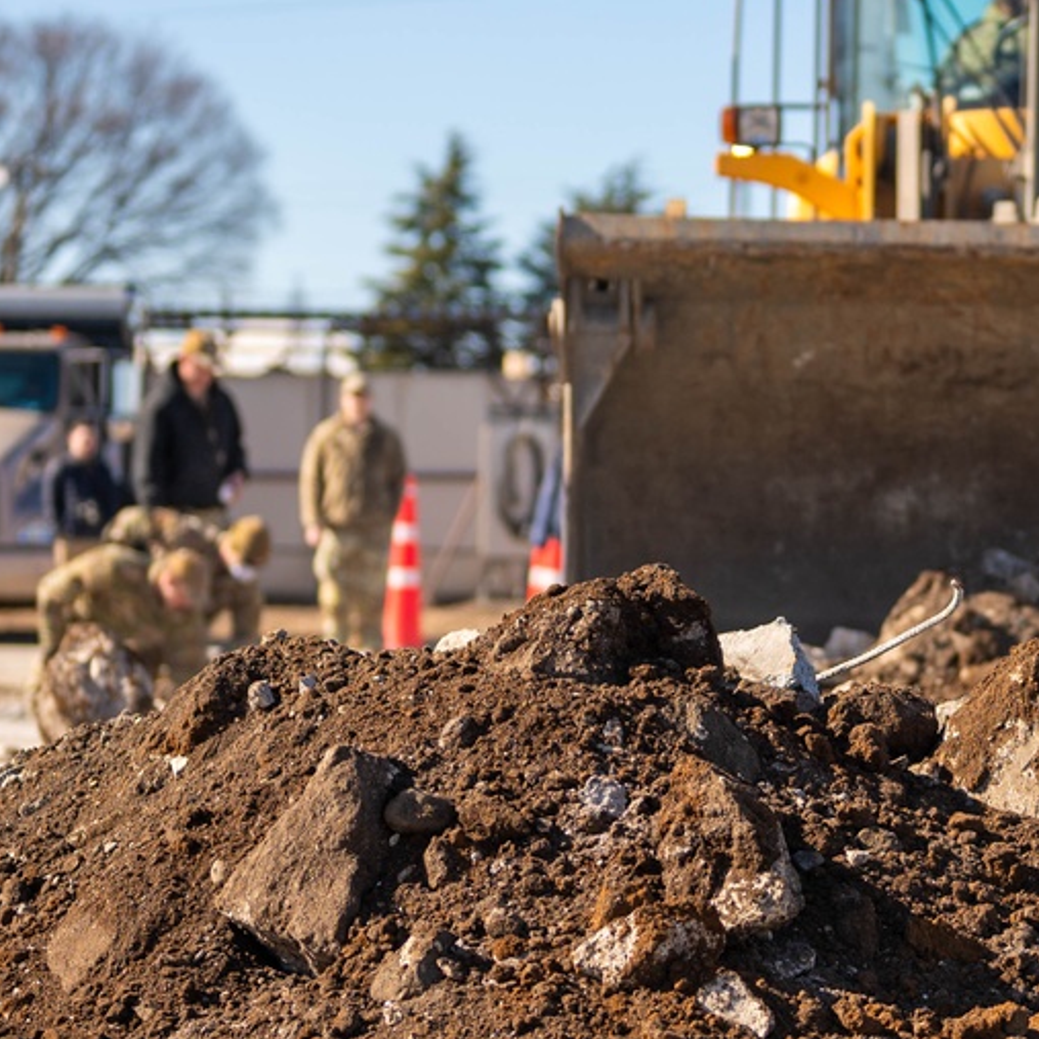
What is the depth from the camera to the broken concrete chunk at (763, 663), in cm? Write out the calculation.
Opposite edges: (782, 618), (806, 709)
Real size across the line of sight ≈ 21.2 cm
Size in the image = √((806 - 782)² + (709 - 618)²) = 94 px
Focal length ≈ 2710 px
Depth = focal length × real size / size in the image = 2710 × 21.2 / 94 = 611.2 cm
